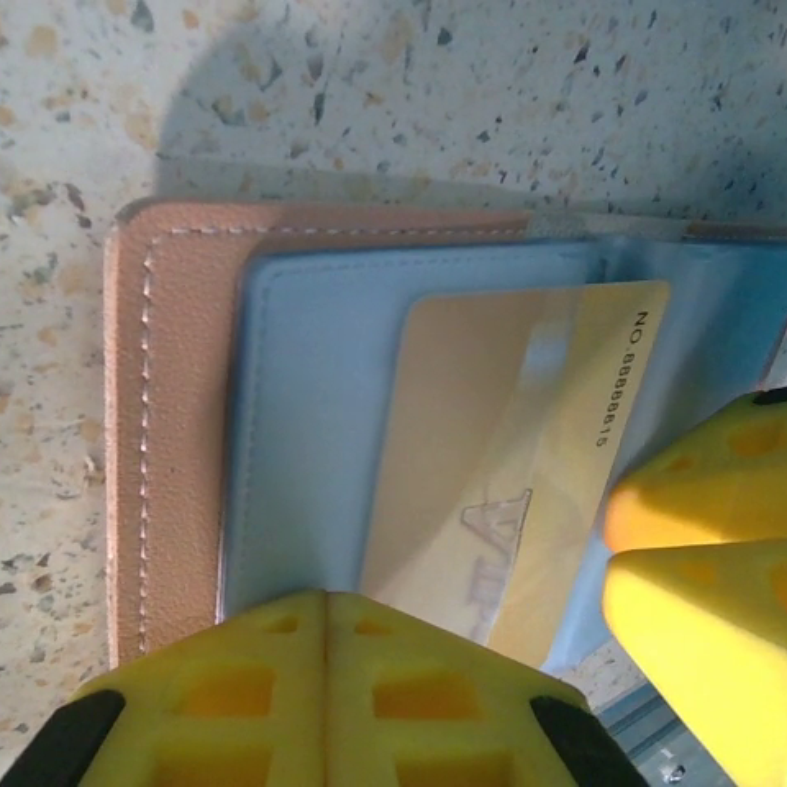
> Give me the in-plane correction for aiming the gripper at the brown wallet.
1.5 centimetres to the left; 5.6 centimetres up
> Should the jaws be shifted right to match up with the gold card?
yes
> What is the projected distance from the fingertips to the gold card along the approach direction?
around 2.0 centimetres
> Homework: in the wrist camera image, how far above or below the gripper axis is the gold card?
3.0 centimetres up
